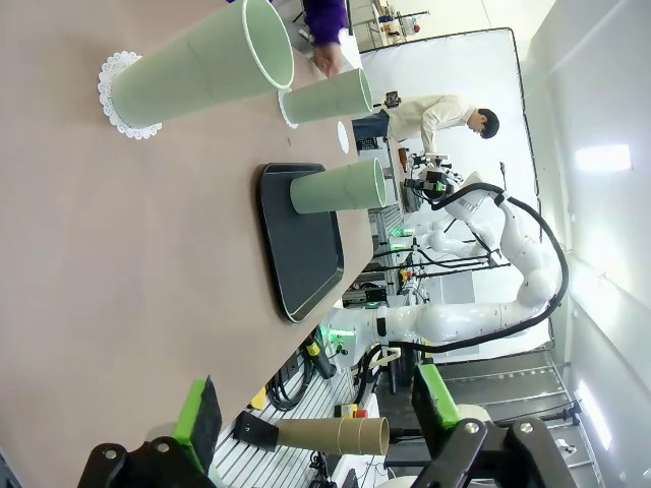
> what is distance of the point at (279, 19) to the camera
28.4 centimetres.
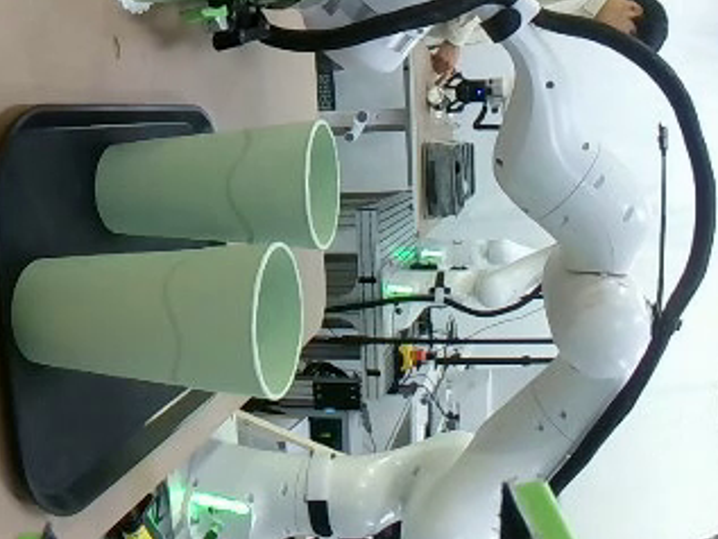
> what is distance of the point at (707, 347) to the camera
390.6 centimetres.
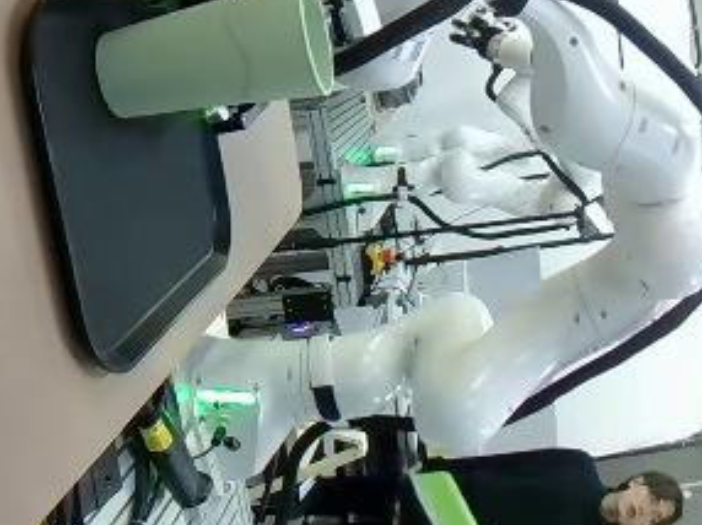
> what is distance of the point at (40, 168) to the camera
53.8 centimetres.
